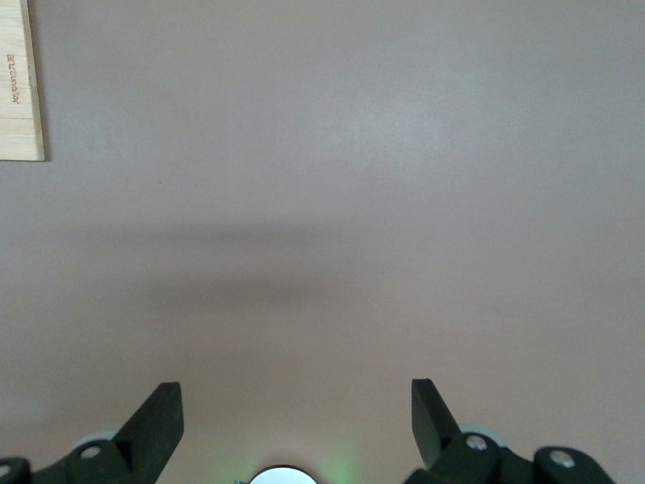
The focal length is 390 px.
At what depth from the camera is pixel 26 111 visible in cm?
59.1

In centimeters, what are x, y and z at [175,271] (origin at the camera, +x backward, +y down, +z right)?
(-65.6, 4.7, -25.1)

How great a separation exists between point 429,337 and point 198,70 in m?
0.573

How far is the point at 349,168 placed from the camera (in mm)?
618

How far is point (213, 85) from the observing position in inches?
23.57

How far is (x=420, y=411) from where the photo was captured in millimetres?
136

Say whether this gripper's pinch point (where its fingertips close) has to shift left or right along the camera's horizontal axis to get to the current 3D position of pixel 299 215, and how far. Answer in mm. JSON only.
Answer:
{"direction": "left", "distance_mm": 30}

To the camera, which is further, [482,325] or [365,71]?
[482,325]

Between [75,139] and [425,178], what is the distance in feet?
1.847

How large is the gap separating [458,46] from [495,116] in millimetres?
119

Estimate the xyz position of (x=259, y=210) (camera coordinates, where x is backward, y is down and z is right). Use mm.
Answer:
(-634, -54, -106)

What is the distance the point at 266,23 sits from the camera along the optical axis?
580 mm

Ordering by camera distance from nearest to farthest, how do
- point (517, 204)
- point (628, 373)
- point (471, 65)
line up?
point (471, 65) → point (517, 204) → point (628, 373)

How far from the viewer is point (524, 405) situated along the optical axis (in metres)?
0.688

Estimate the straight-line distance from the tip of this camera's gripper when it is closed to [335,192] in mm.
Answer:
484

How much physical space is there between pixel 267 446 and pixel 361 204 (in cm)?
47.5

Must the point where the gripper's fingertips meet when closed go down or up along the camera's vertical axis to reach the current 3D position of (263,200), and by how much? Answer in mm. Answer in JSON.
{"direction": "up", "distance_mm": 130}

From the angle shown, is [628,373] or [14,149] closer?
[14,149]

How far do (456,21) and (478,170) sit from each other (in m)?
0.224

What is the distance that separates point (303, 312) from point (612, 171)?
1.784 feet

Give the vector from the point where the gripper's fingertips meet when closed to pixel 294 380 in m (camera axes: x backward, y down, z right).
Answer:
(-0.525, 0.183, -0.043)

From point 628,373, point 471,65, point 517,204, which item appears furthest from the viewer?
point 628,373

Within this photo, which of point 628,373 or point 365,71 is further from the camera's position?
point 628,373

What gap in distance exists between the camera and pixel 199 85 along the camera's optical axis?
59.9 cm

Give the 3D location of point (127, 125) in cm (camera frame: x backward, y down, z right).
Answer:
(-61.2, -18.7, -31.2)

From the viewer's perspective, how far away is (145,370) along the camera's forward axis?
0.691 metres

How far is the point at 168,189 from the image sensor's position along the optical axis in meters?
0.630
